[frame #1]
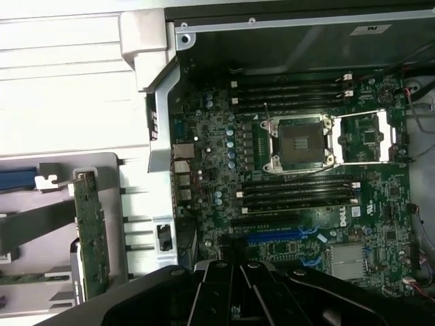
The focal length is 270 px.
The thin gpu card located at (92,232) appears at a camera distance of 12.1 inches.
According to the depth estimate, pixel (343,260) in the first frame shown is 13.7 inches from the camera.
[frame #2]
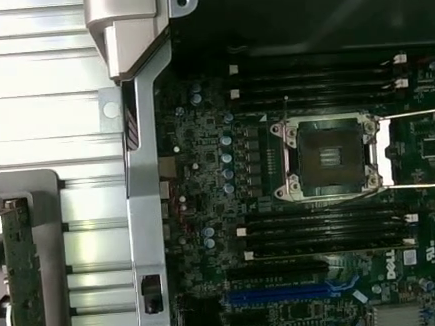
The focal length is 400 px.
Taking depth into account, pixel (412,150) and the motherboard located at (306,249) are 5.1 inches apart.
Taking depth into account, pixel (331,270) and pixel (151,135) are 9.0 inches apart.
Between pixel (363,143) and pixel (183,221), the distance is 6.8 inches.
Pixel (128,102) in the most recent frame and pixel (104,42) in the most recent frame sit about 1.3 inches from each other.
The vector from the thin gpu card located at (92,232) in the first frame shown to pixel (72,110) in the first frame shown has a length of 6.6 inches.
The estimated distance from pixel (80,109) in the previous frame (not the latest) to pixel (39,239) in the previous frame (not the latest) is 7.3 inches.
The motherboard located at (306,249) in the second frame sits 13.8 inches from the camera.
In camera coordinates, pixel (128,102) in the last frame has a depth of 8.2 inches.
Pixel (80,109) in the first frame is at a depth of 14.2 inches.
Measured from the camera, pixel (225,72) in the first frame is 12.8 inches away.
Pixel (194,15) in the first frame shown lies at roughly 7.6 inches from the camera.
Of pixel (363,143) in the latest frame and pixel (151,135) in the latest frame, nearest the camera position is pixel (151,135) in the latest frame.
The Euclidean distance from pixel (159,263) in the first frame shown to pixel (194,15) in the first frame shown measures 7.2 inches.
